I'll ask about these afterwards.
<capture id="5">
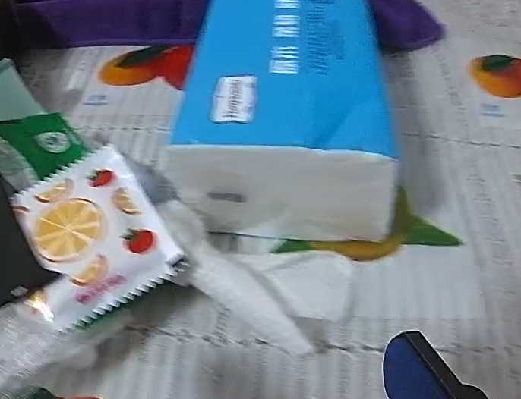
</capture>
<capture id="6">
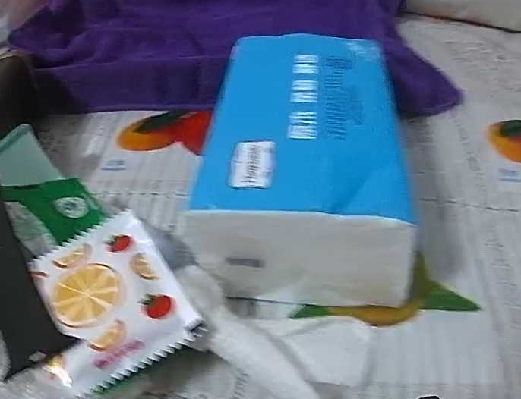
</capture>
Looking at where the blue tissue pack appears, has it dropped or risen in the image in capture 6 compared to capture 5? dropped
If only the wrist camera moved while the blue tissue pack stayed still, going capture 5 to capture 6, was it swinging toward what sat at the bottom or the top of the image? the top
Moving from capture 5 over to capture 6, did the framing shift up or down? up
